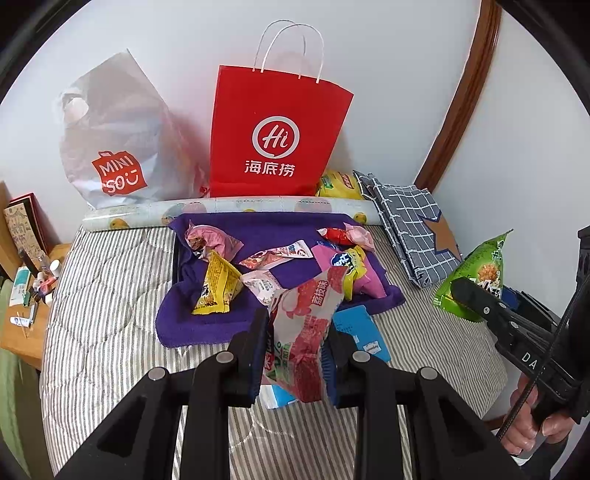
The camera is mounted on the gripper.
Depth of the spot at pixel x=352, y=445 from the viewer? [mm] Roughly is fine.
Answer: 207 millimetres.
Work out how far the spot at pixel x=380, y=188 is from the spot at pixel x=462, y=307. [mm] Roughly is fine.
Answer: 401 millimetres.
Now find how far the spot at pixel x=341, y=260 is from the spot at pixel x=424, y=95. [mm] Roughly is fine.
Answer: 578 millimetres.
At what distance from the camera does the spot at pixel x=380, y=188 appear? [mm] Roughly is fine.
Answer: 485 millimetres.
